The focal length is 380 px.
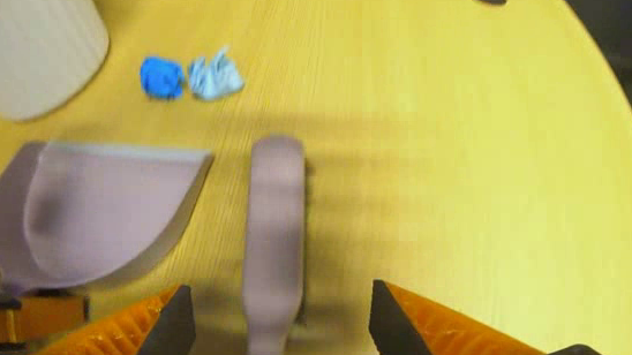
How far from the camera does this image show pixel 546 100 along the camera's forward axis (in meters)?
0.308

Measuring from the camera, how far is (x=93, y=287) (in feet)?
0.710

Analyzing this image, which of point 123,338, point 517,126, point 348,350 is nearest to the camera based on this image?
point 123,338

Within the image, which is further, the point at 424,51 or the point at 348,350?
the point at 424,51

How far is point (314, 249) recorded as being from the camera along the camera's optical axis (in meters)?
0.249

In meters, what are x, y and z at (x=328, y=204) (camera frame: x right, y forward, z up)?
(0.009, 0.264, -0.022)

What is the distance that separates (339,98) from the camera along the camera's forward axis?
313 mm

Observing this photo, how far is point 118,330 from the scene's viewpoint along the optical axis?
107mm

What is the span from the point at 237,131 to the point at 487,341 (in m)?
0.256

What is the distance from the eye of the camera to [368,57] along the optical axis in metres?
0.338

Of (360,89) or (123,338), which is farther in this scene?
(360,89)

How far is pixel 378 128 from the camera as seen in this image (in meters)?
0.296

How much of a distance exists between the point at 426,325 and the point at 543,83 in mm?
328

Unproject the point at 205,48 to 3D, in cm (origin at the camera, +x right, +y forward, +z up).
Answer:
(-11.4, 35.3, 15.3)

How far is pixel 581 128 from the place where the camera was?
29.3cm

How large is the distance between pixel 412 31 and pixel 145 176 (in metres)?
0.310

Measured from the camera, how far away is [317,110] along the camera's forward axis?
307mm

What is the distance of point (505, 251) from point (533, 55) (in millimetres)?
255

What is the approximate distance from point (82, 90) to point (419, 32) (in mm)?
374

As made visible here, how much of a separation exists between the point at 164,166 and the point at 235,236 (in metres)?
0.092

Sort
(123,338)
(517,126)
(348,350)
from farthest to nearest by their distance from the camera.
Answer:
1. (517,126)
2. (348,350)
3. (123,338)

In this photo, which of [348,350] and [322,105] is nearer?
[348,350]

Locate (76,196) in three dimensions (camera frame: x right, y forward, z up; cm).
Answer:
(-20.1, 26.5, -2.3)
